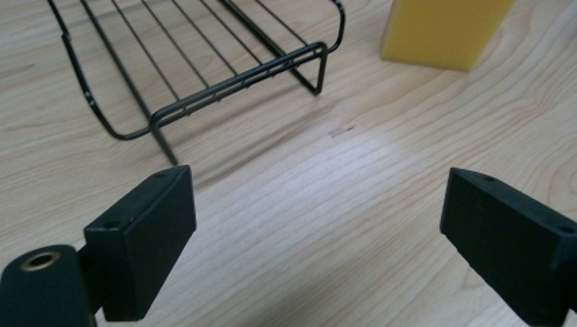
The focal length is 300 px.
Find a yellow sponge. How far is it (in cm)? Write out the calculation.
Location: (440, 32)
Edge pixels: (384, 35), (491, 35)
Span in pixels = 491 − 384 = 107 px
True span ≈ 7.0 cm
Depth = focal length × true span ÷ span in pixels = 300 × 7.0 ÷ 107 = 19.6 cm
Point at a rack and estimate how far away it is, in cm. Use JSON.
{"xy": [285, 61], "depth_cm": 16.2}
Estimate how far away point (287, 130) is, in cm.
19.4
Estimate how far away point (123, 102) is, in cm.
20.3
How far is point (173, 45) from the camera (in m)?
0.23
